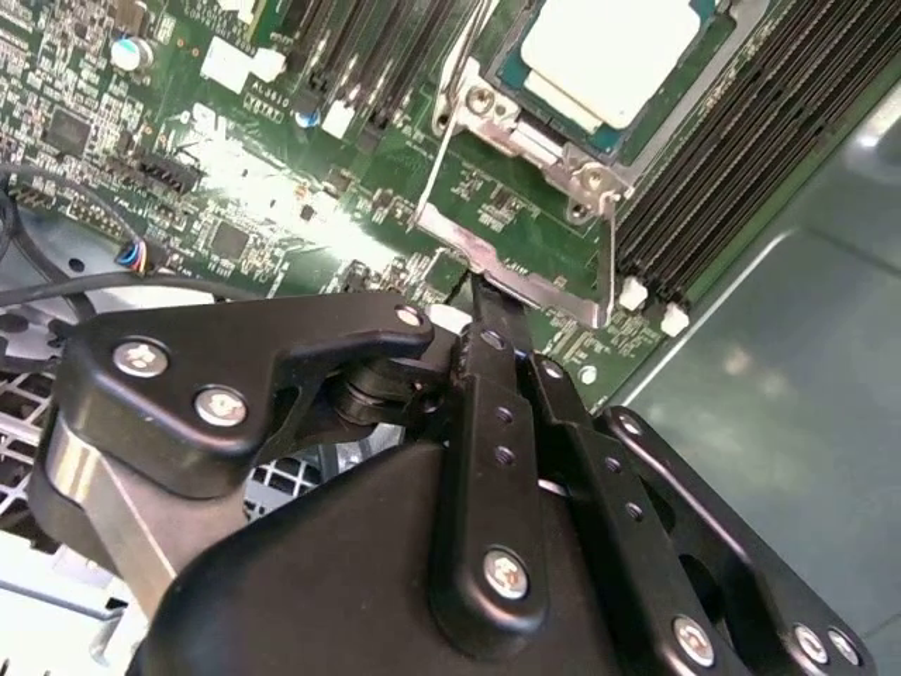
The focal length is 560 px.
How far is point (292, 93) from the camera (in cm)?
17.6
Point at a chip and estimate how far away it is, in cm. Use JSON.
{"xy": [66, 133], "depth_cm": 17.8}
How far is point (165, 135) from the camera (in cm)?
18.0
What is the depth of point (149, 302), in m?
0.223
